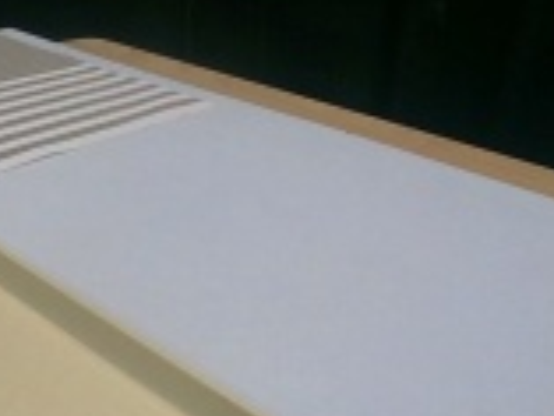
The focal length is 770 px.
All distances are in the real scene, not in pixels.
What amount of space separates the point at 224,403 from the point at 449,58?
1.597 meters

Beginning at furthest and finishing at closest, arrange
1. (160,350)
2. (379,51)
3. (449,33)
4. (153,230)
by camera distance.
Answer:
(449,33), (379,51), (153,230), (160,350)

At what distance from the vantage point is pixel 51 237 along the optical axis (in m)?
0.361

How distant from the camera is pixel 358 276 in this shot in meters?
0.356

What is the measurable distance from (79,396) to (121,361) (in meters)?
0.020

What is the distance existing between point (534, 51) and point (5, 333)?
65.96 inches

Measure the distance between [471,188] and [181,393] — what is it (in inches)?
10.45

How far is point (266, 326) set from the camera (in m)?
0.312

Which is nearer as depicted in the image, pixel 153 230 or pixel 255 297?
pixel 255 297

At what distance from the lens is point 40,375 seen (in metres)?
0.262

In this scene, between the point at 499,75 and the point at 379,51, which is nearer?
the point at 379,51

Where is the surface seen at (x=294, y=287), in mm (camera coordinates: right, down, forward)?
(7, 35, 342)

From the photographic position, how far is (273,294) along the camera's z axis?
0.335 meters

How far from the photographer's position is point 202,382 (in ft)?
0.804

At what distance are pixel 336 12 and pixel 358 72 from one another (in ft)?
0.398

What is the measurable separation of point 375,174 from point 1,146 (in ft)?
0.745

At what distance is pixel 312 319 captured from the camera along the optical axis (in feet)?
1.052

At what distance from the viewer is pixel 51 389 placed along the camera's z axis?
10.09 inches

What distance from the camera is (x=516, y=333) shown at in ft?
1.075

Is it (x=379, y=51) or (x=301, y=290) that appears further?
(x=379, y=51)

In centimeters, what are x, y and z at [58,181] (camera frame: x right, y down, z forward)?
(-12.2, -1.5, 41.9)

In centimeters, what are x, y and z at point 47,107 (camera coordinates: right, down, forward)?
(-16.2, -7.1, 53.0)

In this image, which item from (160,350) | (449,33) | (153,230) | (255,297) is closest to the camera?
(160,350)
